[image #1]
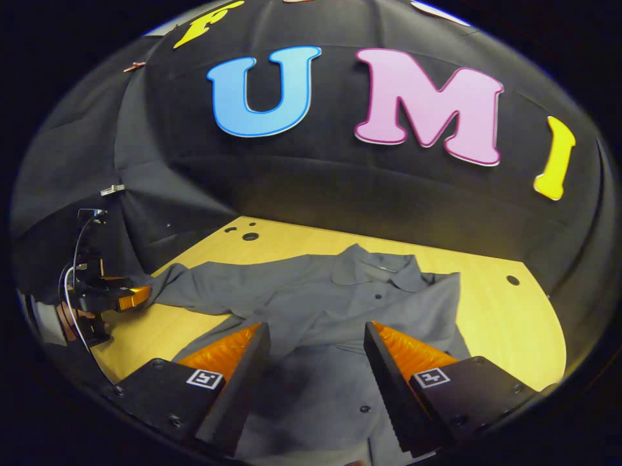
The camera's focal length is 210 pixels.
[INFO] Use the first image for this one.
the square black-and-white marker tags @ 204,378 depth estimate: 59 mm
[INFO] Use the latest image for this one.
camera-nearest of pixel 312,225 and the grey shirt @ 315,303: the grey shirt @ 315,303
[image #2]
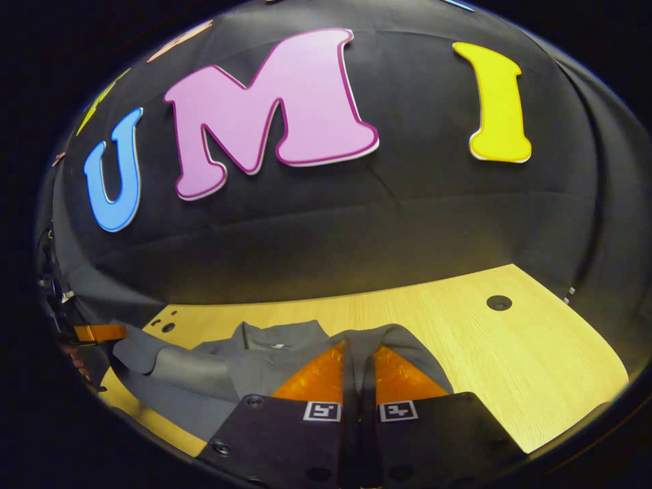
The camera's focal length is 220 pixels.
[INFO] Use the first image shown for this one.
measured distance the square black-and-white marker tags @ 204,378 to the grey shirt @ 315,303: 341 mm
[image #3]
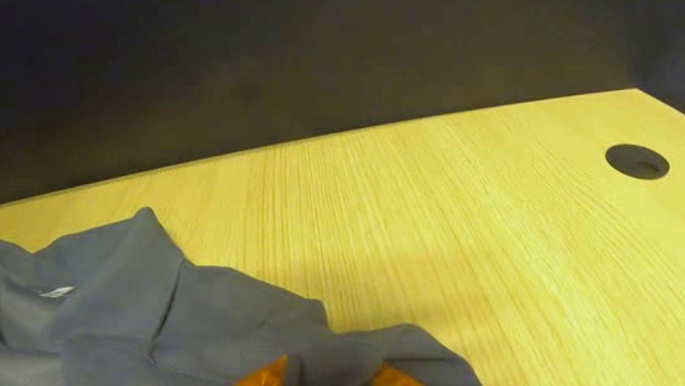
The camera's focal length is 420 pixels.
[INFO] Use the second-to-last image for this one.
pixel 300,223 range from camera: 377 mm
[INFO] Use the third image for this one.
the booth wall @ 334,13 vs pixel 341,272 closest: pixel 341,272
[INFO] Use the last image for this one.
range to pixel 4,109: 253 mm
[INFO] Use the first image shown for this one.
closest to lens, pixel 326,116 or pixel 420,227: pixel 326,116
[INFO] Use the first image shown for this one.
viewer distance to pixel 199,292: 384 mm
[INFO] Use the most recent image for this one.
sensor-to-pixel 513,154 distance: 300 mm
